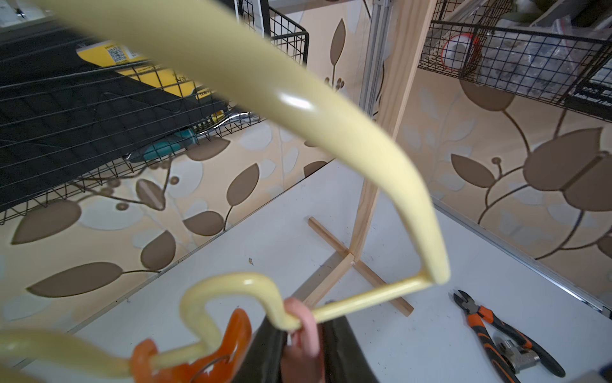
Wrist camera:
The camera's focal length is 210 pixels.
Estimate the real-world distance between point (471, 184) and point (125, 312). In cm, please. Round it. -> Around 84 centimeters.
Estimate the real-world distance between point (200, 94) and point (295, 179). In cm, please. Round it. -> Around 45 centimeters.
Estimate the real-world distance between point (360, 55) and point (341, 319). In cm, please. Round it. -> Around 63 centimeters.
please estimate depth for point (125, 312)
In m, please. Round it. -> Around 0.42 meters.
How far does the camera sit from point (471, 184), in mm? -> Around 552 millimeters.
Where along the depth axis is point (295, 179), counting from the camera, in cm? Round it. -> Around 64 centimeters.
